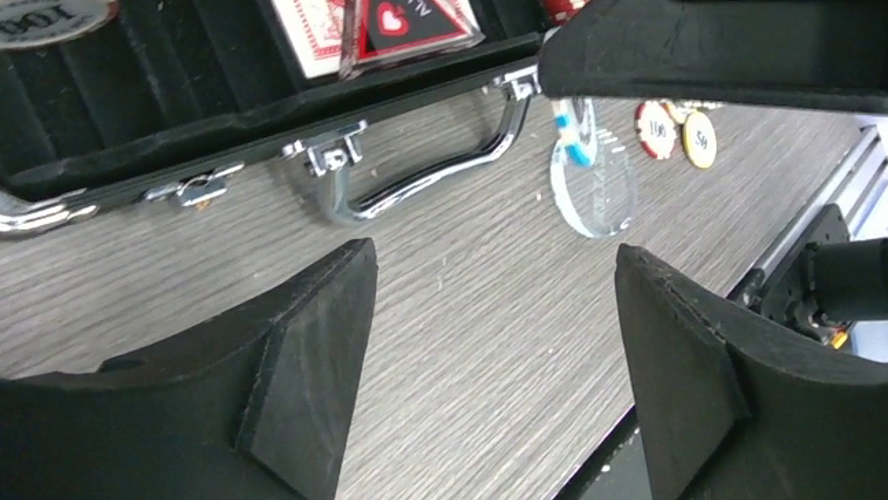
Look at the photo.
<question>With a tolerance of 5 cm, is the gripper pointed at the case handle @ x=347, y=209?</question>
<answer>no</answer>
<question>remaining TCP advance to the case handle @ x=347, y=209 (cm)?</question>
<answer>about 5.6 cm</answer>
